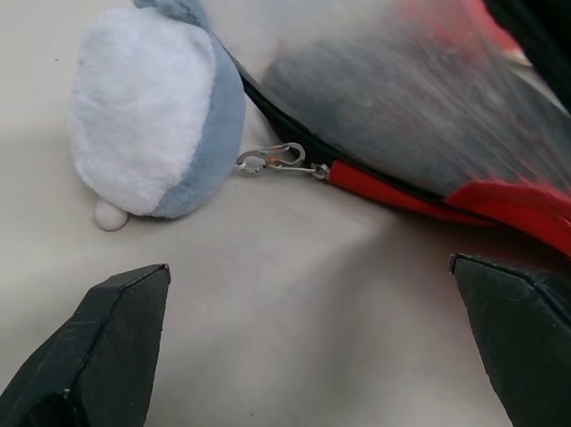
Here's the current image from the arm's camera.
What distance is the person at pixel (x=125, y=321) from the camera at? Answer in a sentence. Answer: No person in view, so I can't say.
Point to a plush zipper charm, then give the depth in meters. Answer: (x=154, y=114), 0.140 m
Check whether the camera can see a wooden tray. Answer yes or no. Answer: No.
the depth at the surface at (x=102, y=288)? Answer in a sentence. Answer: I'd estimate 0.078 m.
